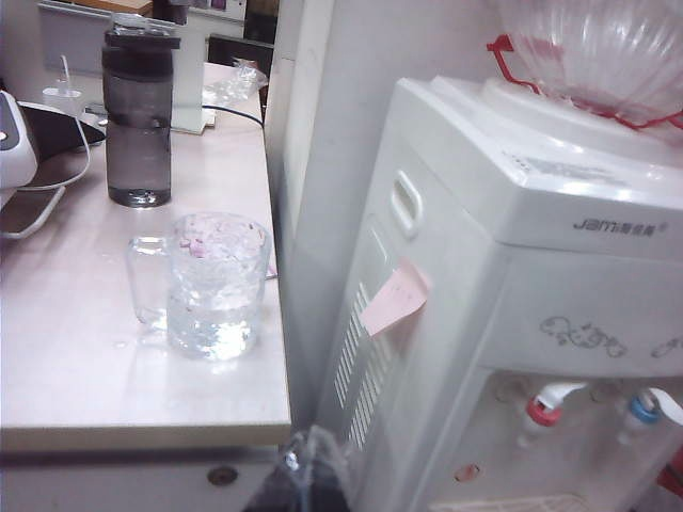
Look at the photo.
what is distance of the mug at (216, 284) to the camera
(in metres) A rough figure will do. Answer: 0.36 m
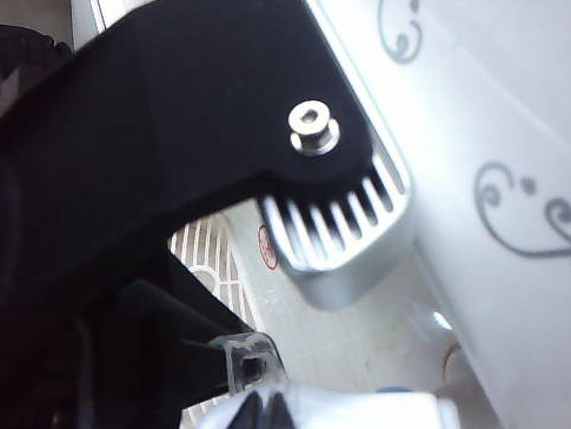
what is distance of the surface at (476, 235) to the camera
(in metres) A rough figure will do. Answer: 0.09 m
